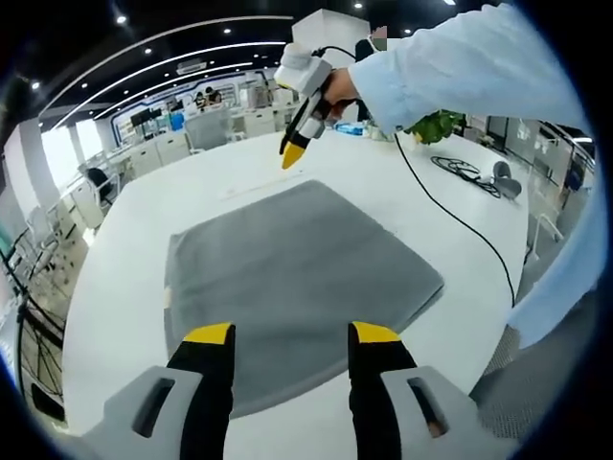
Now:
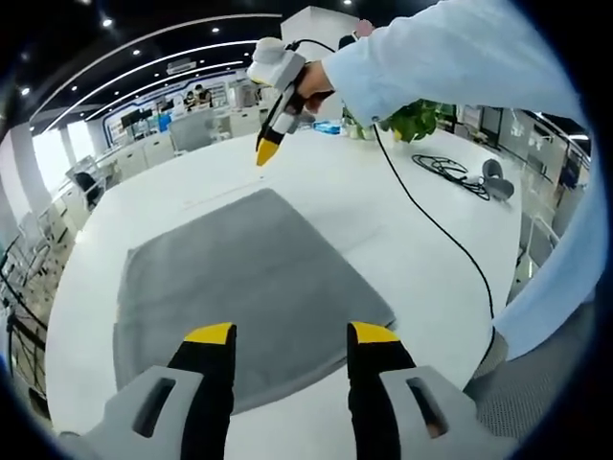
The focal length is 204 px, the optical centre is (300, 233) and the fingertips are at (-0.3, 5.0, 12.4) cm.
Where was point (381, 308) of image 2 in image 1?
[430, 284]
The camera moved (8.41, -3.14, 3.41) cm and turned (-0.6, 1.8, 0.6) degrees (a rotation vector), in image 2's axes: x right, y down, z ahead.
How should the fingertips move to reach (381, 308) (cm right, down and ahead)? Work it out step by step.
Match in image 1: (430, 284)
Lens distortion: too large to triangulate
Depth by eye ≈ 21.9 cm
Right of the camera ≈ 9.7 cm
Down from the camera ≈ 9.0 cm
From the fingertips = (right, down, depth) - fingertips = (9.7, 9.0, 21.9) - (-0.3, 5.0, 12.4) = (10.0, 4.0, 9.5) cm
Between the fingers? no
